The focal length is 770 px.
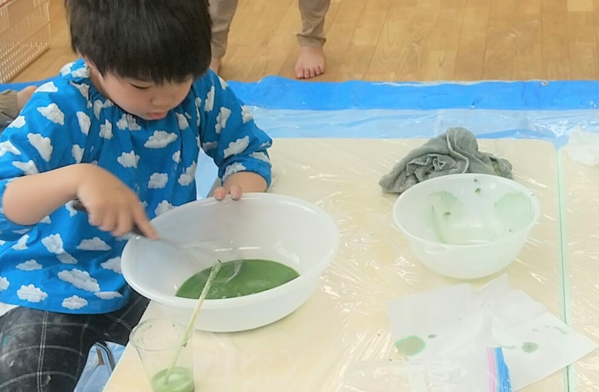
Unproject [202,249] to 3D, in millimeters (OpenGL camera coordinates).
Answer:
(-120, -66, -961)

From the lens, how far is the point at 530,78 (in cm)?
228

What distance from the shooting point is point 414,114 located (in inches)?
82.9

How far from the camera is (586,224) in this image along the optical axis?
952mm

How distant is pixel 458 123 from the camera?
203cm

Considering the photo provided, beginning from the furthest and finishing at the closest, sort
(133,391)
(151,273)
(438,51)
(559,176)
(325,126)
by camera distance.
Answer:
1. (438,51)
2. (325,126)
3. (559,176)
4. (151,273)
5. (133,391)

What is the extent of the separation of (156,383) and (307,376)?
5.7 inches

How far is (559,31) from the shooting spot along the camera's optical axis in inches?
102

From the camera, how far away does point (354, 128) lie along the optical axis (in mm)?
2070

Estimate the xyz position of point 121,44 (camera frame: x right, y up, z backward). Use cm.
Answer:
(-20, 17, -87)

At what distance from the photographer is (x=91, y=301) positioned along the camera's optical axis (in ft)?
3.32

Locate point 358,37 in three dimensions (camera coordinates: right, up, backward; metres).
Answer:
(0.21, 0.55, -2.65)

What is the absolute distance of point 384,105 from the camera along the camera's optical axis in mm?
2173

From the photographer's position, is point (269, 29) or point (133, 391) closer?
point (133, 391)

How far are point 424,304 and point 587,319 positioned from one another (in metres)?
0.17

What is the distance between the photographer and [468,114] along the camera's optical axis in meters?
2.06

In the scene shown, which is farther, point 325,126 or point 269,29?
point 269,29

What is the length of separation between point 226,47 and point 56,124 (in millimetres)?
1628

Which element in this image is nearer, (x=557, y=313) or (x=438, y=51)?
(x=557, y=313)

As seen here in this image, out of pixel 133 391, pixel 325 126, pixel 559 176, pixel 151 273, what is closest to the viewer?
pixel 133 391

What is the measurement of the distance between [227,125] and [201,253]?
233 mm

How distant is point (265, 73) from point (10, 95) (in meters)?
0.76

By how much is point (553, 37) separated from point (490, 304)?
194 cm
